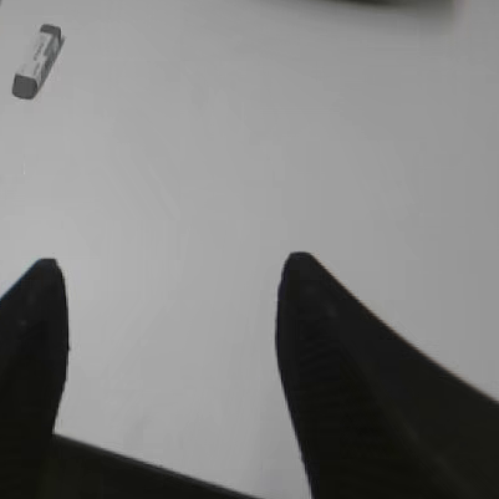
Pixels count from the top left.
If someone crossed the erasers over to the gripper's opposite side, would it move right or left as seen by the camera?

right

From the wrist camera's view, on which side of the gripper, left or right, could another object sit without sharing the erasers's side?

right

